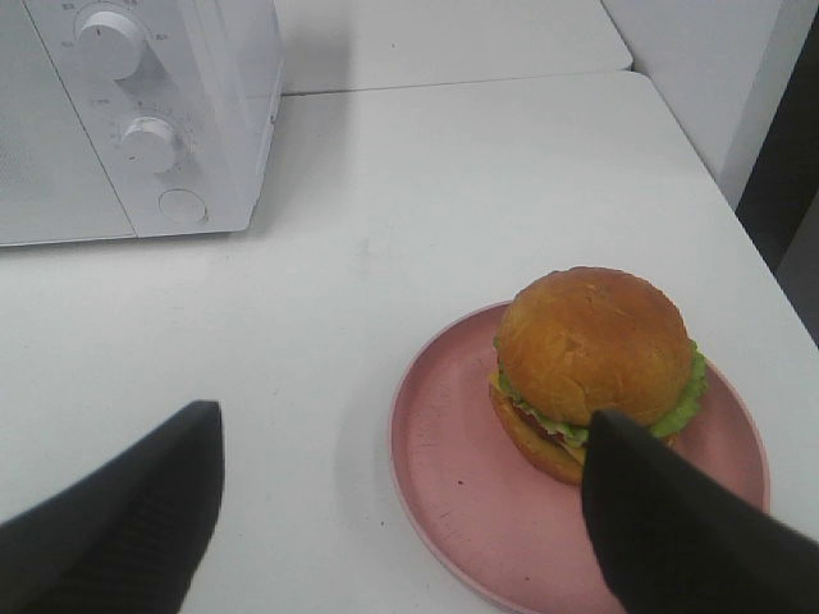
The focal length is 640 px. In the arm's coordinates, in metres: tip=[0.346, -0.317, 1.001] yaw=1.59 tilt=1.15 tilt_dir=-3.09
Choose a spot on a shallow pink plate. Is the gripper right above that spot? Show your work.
Shallow pink plate: pixel (449, 447)
Where the gripper would land: below the image
Offset right in the image ≈ 0.015 m
Offset up in the image ≈ 0.143 m
Image right, in the arm's axes = (cos(yaw), sin(yaw)) = (cos(1.59), sin(1.59)) = (-0.019, 1.000)
Image up, in the arm's axes = (-sin(yaw), cos(yaw)) = (-1.000, -0.019)
Move = offset right × image right + offset up × image up = 0.015 × (-0.019, 1.000) + 0.143 × (-1.000, -0.019) = (-0.143, 0.012) m
New position = tip + move = (0.346, -0.317) + (-0.143, 0.012) = (0.203, -0.305) m
Distance to move = √((-0.143)² + 0.012²) = 0.144 m
Lined up (within 0.02 m)? 0.144 ≥ 0.02, so no
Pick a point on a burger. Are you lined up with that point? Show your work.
Burger: pixel (588, 340)
Where the gripper would land: below the image
Offset right in the image ≈ 0.085 m
Offset up in the image ≈ 0.143 m
Image right, in the arm's axes = (cos(yaw), sin(yaw)) = (cos(1.59), sin(1.59)) = (-0.019, 1.000)
Image up, in the arm's axes = (-sin(yaw), cos(yaw)) = (-1.000, -0.019)
Move = offset right × image right + offset up × image up = 0.085 × (-0.019, 1.000) + 0.143 × (-1.000, -0.019) = (-0.145, 0.082) m
New position = tip + move = (0.346, -0.317) + (-0.145, 0.082) = (0.201, -0.235) m
Distance to move = √((-0.145)² + 0.082²) = 0.167 m
Lined up (within 0.02 m)? 0.167 ≥ 0.02, so no
